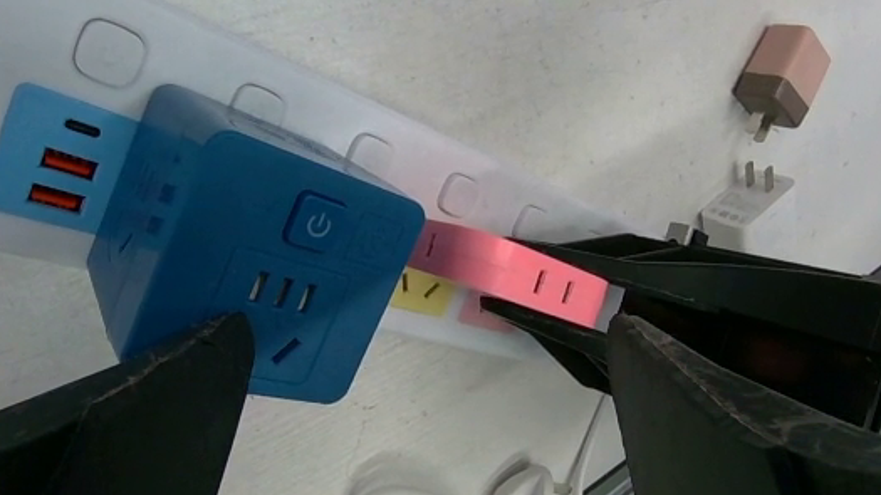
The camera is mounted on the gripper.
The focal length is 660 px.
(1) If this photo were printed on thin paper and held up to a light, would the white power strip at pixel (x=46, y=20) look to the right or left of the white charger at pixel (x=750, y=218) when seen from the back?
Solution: right
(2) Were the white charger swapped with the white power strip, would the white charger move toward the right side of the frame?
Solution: no
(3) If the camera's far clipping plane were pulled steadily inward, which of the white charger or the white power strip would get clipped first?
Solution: the white charger
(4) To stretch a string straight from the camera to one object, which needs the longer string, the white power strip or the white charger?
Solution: the white charger
